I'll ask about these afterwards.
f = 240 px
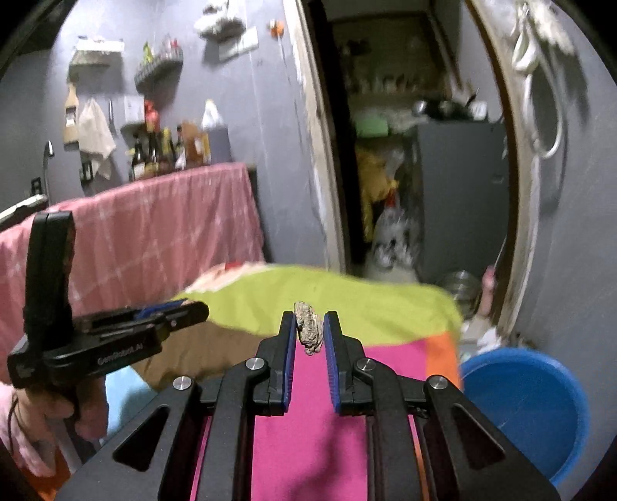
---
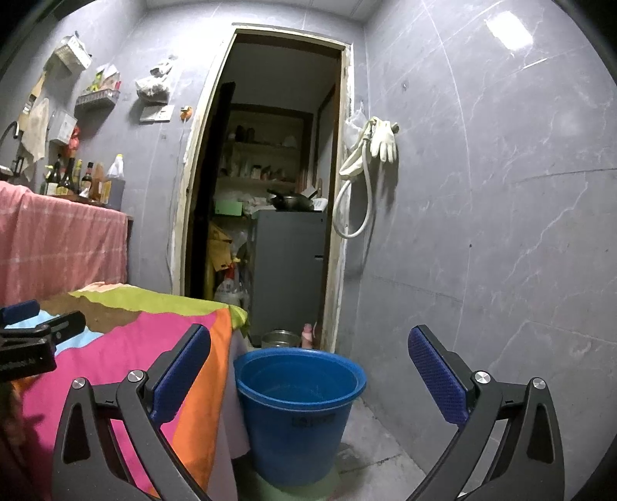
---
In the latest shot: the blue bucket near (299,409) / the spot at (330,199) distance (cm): 99.8
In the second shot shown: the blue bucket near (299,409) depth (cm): 30.8
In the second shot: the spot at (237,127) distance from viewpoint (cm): 209.5
